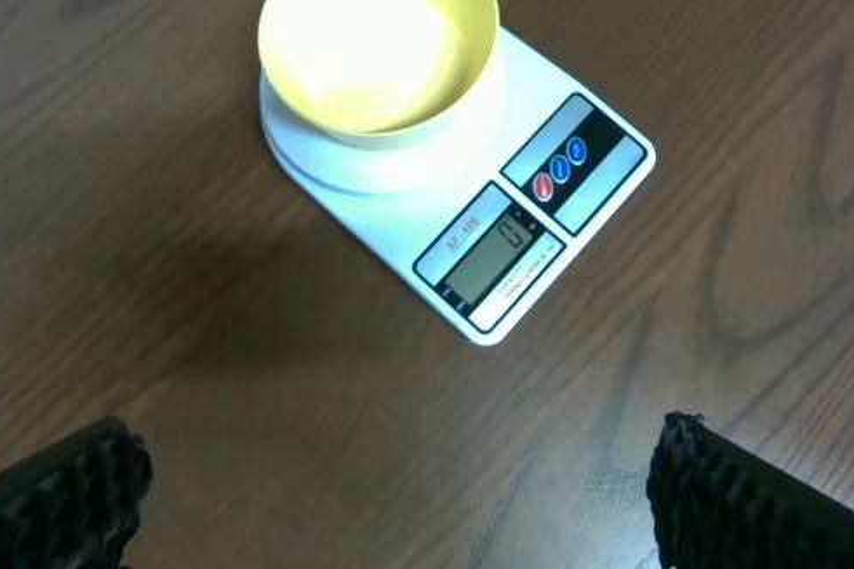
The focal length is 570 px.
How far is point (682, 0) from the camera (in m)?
0.36
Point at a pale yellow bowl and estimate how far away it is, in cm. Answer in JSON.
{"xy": [381, 9], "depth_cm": 32.3}
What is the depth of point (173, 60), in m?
0.38
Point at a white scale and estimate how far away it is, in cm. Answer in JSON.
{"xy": [477, 206], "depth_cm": 31.3}
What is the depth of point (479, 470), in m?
0.30
